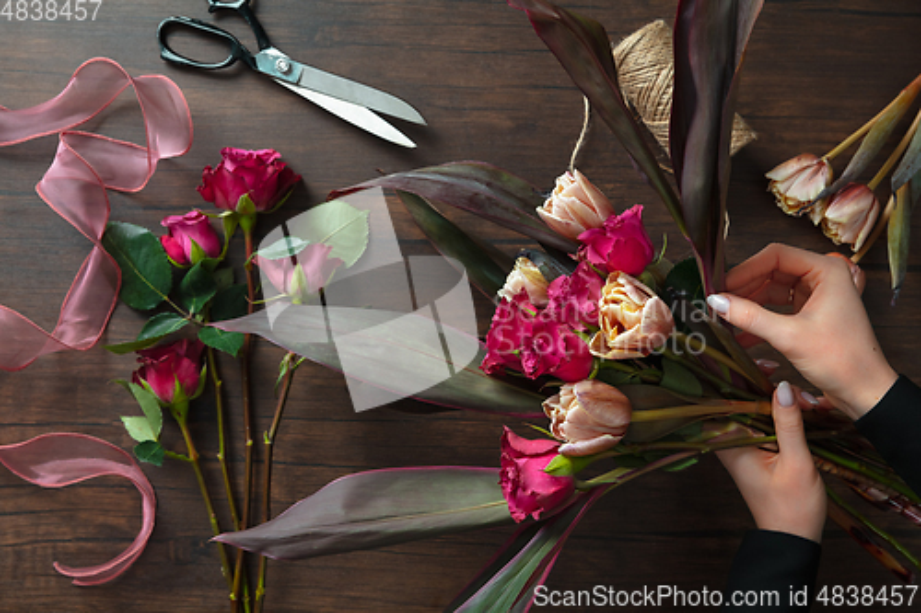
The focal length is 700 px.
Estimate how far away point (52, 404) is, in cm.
50.4
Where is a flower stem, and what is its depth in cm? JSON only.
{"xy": [247, 420], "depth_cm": 49.2}
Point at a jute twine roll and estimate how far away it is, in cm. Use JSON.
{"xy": [658, 81], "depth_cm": 46.2}
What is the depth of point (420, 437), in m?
0.50
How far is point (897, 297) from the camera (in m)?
0.50
